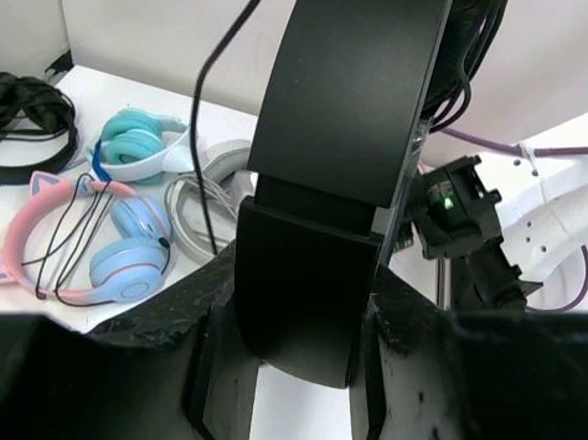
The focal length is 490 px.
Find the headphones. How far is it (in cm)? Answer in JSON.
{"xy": [128, 269], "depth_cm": 56.8}
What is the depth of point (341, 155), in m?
0.078
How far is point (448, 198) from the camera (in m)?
0.467
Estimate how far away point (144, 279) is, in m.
0.581
